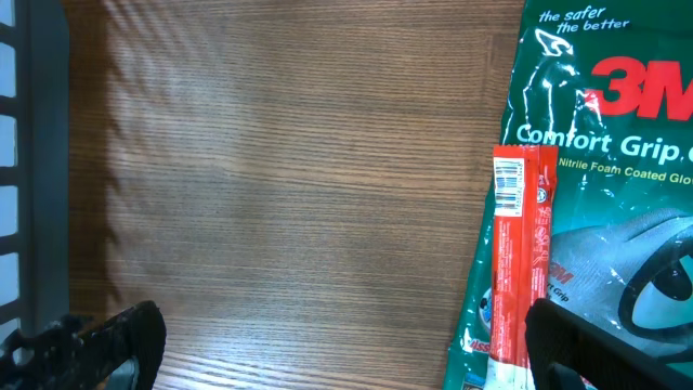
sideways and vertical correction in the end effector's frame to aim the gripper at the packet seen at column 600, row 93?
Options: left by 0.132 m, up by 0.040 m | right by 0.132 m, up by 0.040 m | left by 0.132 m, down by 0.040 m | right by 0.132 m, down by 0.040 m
right by 0.132 m, up by 0.040 m
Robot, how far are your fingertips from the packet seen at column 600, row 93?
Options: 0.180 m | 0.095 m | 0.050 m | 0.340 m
0.180 m
